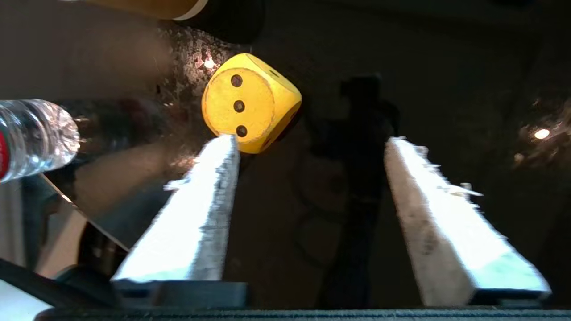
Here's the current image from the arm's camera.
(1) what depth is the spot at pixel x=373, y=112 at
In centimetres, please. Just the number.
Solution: 21.3
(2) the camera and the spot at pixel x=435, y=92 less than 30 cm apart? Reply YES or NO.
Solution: YES
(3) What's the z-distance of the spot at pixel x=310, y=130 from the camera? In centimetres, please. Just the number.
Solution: 22.5
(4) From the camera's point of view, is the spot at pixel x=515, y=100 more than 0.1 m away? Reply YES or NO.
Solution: YES
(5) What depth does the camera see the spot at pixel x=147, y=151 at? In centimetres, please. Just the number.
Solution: 26.6
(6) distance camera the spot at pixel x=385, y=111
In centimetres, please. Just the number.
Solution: 21.1
